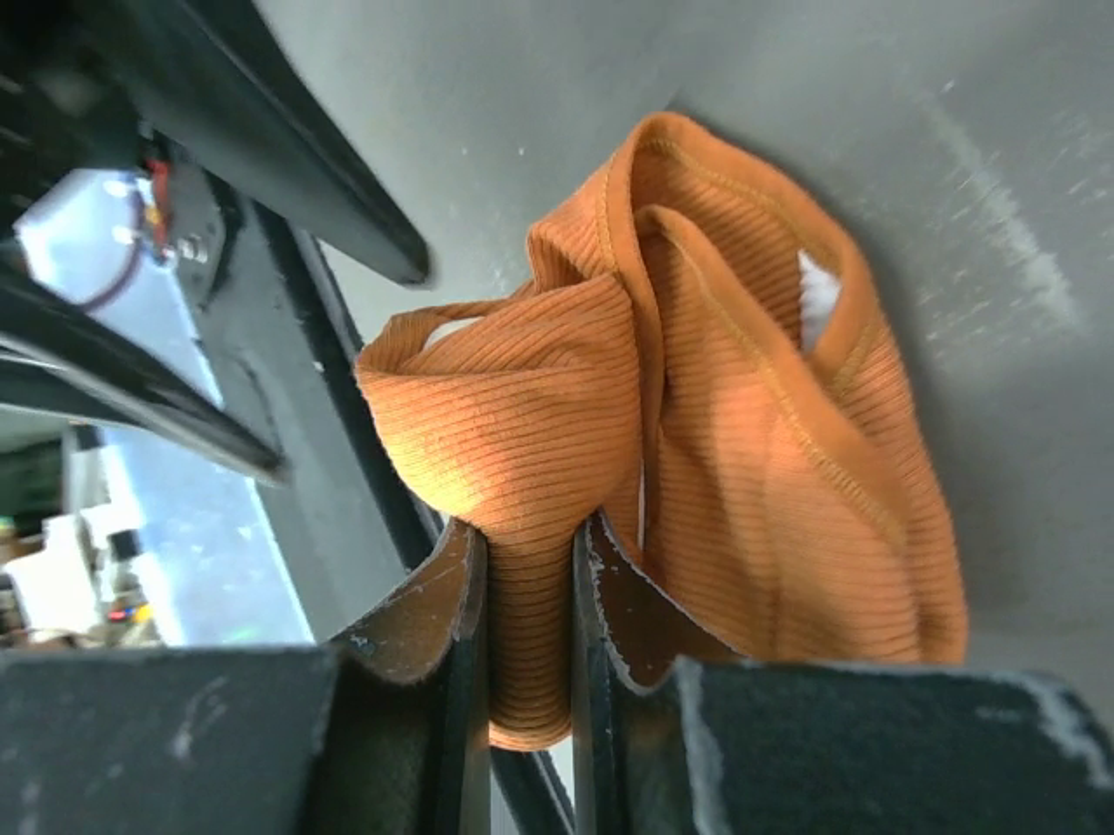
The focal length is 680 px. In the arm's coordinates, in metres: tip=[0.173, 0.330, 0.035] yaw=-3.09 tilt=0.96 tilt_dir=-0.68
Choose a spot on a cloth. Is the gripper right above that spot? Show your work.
Cloth: pixel (644, 383)
Spot straight below the gripper: (618, 485)
Error right in the image ≈ 0.019 m
Error up in the image ≈ 0.031 m
Image right, in the arm's axes = (cos(yaw), sin(yaw)) = (cos(-3.09), sin(-3.09)) = (-0.999, -0.052)
Image up, in the arm's axes = (-sin(yaw), cos(yaw)) = (0.052, -0.999)
Move = error right * image right + error up * image up = 0.019 * (-0.999, -0.052) + 0.031 * (0.052, -0.999) = (-0.017, -0.032) m
New position = tip + move = (0.173, 0.330) + (-0.017, -0.032) = (0.156, 0.298) m
Distance to move = sqrt((-0.017)^2 + (-0.032)^2) = 0.036 m
Lined up (within 0.02 m)? 0.036 >= 0.02, so no
